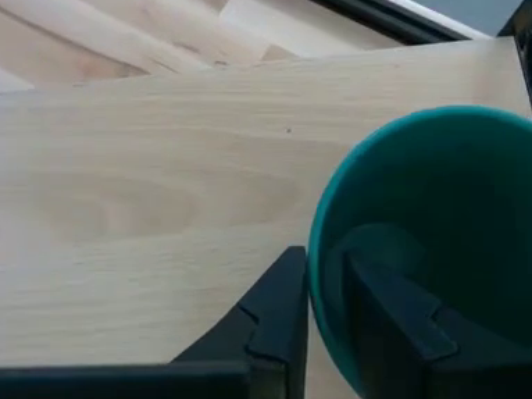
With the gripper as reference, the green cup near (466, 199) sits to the right.
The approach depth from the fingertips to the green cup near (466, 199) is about 1.3 inches.
